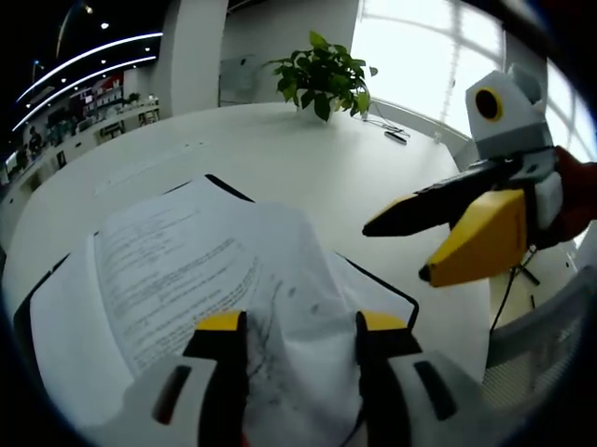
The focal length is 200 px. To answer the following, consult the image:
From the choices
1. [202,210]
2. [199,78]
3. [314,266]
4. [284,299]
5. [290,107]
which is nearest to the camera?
[284,299]

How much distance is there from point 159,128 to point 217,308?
76.1cm

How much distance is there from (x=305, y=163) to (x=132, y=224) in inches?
11.42

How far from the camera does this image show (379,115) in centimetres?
184.1

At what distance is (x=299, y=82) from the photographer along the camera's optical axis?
549mm

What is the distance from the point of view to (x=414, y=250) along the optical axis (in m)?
0.20

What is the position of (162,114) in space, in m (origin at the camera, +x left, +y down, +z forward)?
(1.930, -1.539, 1.928)

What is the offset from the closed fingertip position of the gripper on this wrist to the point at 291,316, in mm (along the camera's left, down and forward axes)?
(10, 4, 8)

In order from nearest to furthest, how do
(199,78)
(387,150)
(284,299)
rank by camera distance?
(284,299)
(387,150)
(199,78)

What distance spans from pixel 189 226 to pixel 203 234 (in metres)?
0.02

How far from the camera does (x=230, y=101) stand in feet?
8.90

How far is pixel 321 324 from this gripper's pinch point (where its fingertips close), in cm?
1.4

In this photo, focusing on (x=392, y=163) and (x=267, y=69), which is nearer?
(x=392, y=163)

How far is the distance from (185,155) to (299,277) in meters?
0.34

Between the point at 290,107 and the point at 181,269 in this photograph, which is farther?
the point at 290,107

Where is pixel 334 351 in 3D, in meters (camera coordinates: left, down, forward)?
(-0.021, 0.081, 0.104)

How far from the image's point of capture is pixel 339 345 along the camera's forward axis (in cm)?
10.8

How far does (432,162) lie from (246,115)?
2.362ft

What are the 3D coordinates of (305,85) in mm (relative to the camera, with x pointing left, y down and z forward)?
(-17, -476, 555)

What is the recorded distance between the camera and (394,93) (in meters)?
1.65

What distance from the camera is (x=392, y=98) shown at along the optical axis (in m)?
1.70

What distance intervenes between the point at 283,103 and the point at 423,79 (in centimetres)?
163.2

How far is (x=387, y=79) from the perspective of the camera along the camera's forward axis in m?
1.59

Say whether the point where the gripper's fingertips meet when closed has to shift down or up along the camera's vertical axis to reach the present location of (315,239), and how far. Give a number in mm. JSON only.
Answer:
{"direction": "up", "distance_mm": 43}

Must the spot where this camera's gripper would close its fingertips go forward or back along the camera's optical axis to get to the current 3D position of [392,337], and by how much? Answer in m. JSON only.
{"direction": "back", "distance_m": 0.042}

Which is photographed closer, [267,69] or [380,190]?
[380,190]

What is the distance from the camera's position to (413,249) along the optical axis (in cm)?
20.5
